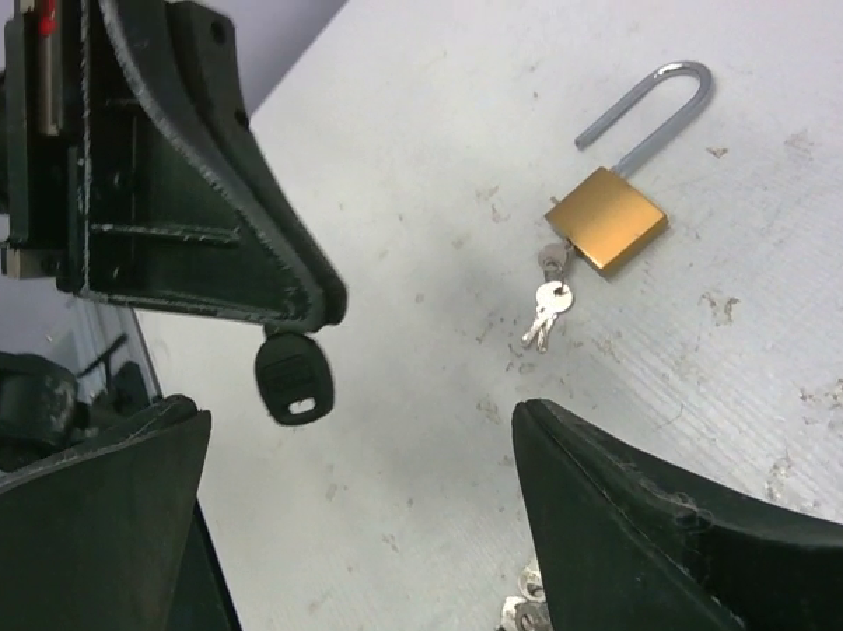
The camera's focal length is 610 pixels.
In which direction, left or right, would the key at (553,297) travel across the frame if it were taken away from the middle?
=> right
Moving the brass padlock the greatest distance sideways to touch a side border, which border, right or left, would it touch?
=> left
